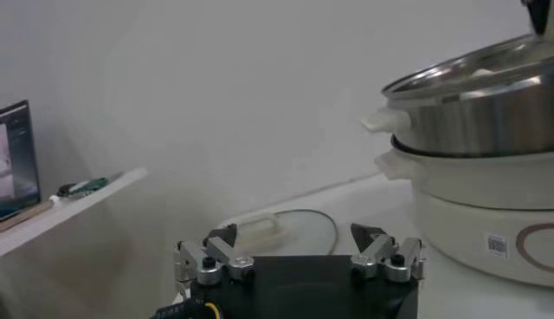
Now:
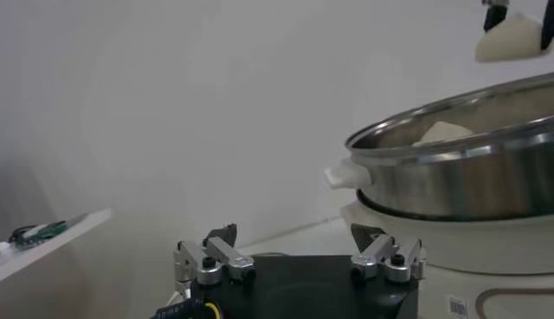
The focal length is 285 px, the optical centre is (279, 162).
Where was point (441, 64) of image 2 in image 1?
[479, 15]
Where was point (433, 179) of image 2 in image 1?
[475, 115]
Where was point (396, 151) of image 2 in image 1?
[440, 88]
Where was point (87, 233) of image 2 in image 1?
[123, 192]
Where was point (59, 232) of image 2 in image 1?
[102, 185]
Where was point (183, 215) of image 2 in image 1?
[211, 175]
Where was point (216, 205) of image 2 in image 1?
[244, 165]
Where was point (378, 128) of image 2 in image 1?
[416, 79]
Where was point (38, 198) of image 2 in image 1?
[77, 159]
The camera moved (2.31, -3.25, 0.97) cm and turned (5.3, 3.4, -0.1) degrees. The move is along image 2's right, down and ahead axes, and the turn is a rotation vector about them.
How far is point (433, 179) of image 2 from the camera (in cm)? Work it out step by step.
In image 1: (475, 115)
Lens distortion: small
Without the rotation = (475, 115) rotated by (-5.3, -3.4, 0.1) degrees = (449, 143)
Shift in y = 143 - 179 = -36 px
Pixels from centre = 143 - 162 = -19 px
Depth = (focal length * move down - pixels from centre * move ahead) / shift = (285 * (-3.25) - (-19) * 0.97) / (-36) = (-926.25 - (-18.43)) / (-36) = -907.82 / (-36) = 25.2 cm
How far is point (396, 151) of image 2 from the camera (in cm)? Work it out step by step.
In image 1: (440, 88)
Lens distortion: small
Without the rotation = (440, 88) rotated by (-5.3, -3.4, 0.1) degrees = (416, 118)
Shift in y = 118 - 151 = -33 px
Pixels from centre = 118 - 162 = -44 px
Depth = (focal length * move down - pixels from centre * move ahead) / shift = (285 * (-3.25) - (-44) * 0.97) / (-33) = (-926.25 - (-42.68)) / (-33) = -883.57 / (-33) = 26.8 cm
